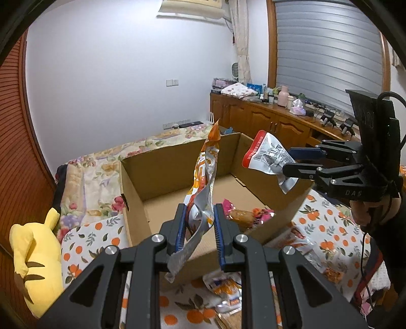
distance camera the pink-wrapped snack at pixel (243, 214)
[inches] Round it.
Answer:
~12 inches
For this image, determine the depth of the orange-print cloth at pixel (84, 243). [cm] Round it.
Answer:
~24 centimeters
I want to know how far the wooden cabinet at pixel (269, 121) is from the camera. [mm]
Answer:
~1455 millimeters
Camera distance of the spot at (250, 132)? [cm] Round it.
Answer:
~176 centimeters
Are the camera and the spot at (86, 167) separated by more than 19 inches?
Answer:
Yes
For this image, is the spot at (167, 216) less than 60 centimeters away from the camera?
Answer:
Yes
